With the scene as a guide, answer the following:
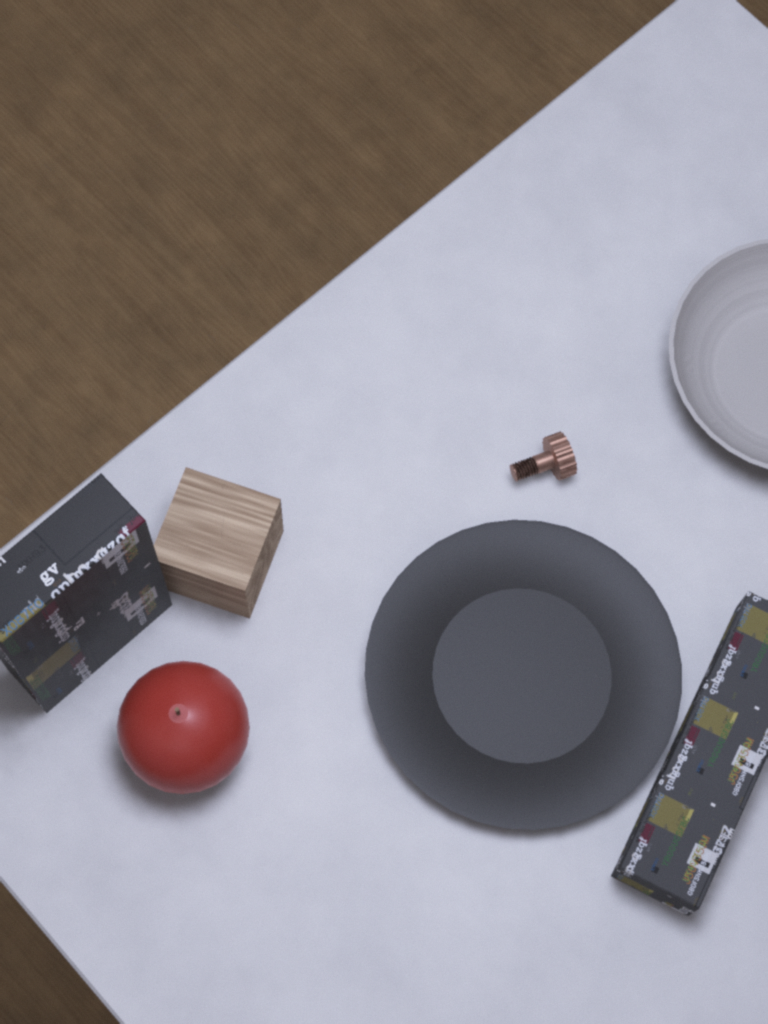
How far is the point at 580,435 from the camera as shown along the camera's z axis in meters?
1.152

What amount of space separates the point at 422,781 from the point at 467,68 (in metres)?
1.284

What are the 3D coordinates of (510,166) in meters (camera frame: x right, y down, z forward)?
(0.085, -0.232, 1.214)

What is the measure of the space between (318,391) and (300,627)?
0.156m

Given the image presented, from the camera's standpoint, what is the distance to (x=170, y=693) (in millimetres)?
1021

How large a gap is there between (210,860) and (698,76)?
0.621 m

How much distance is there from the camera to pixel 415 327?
1174 millimetres

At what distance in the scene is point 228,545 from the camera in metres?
1.060

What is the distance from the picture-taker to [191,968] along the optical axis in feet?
3.410

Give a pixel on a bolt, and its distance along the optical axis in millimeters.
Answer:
[549, 459], 1125 millimeters

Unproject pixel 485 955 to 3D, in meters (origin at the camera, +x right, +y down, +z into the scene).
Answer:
(0.059, 0.256, 1.046)

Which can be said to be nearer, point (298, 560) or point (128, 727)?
point (128, 727)

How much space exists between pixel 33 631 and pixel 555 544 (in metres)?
0.334

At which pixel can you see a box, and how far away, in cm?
[77, 592], 96.2 cm

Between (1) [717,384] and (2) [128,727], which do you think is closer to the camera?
(2) [128,727]

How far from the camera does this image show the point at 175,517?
1065 mm

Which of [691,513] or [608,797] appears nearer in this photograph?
[608,797]

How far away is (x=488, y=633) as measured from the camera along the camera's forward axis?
1104mm

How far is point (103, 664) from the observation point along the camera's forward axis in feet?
3.594
